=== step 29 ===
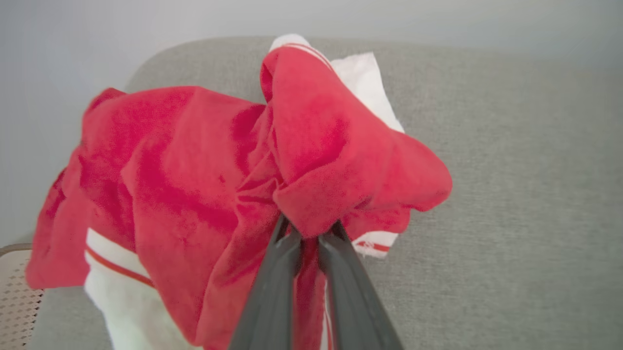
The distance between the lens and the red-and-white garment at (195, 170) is 166 millimeters.
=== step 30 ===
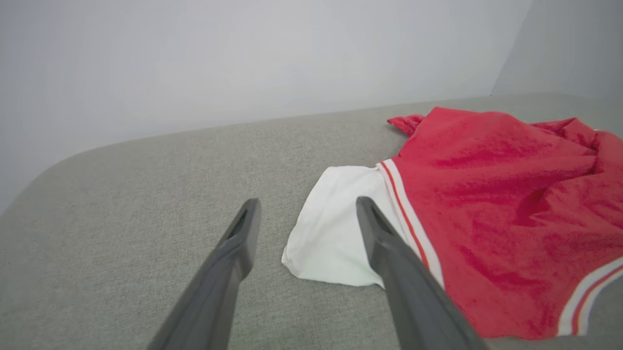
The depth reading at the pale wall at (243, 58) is 448 millimeters.
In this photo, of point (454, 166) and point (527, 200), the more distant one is point (454, 166).
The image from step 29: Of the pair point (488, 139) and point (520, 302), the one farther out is point (488, 139).
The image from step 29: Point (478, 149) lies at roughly 185 millimeters from the camera.
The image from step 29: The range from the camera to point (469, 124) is 193 millimeters.
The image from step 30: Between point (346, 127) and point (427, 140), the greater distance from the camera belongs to point (346, 127).
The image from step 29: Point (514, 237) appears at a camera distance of 158 millimeters.
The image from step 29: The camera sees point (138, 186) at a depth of 161 millimeters.
